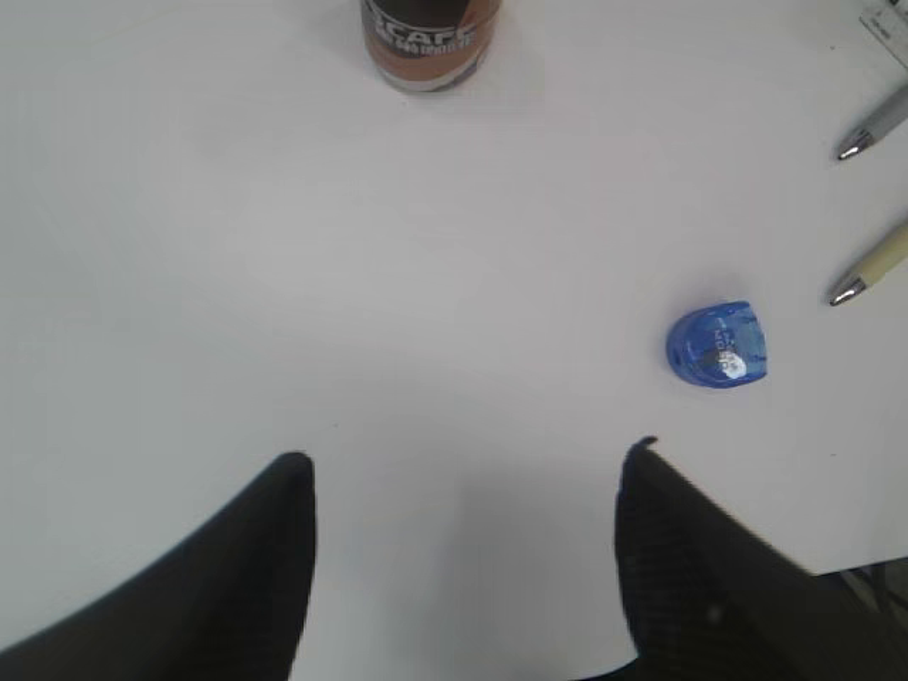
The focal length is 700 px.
The distance from the camera to the coffee near (430, 34) comes out to 26cm.
The width of the blue sharpener near (718, 349) is 4cm.
In camera coordinates, the blue sharpener near (718, 349) has a depth of 30cm.
